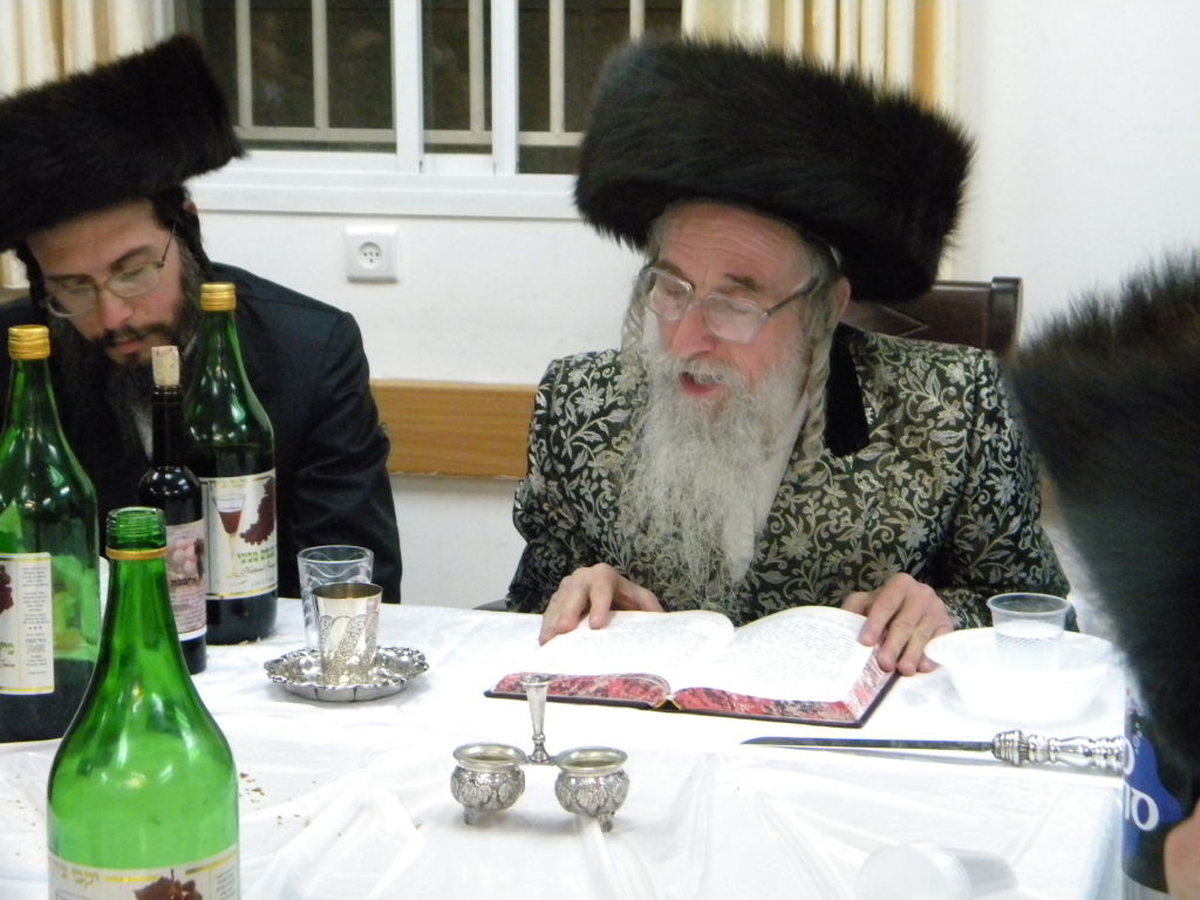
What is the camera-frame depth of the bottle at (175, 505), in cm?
195.5
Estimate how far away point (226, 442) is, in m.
2.008
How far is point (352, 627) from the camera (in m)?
1.881
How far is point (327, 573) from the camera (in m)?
2.008
